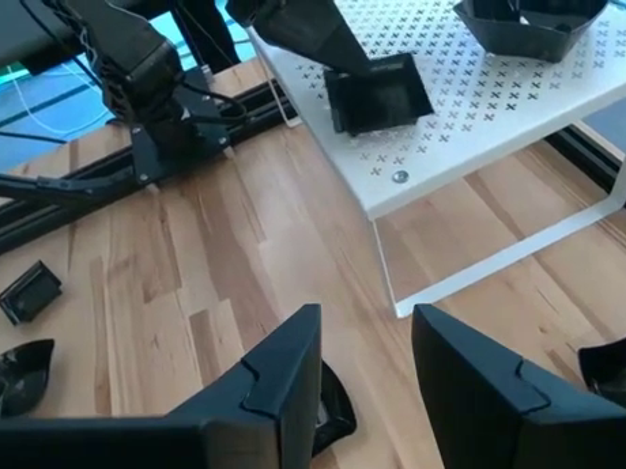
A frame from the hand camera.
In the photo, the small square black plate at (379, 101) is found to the right of the gripper.
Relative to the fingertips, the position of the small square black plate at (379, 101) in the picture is higher.
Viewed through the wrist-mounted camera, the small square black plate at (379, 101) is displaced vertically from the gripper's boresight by 4 cm up.
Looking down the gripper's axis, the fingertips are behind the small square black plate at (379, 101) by 21 cm.
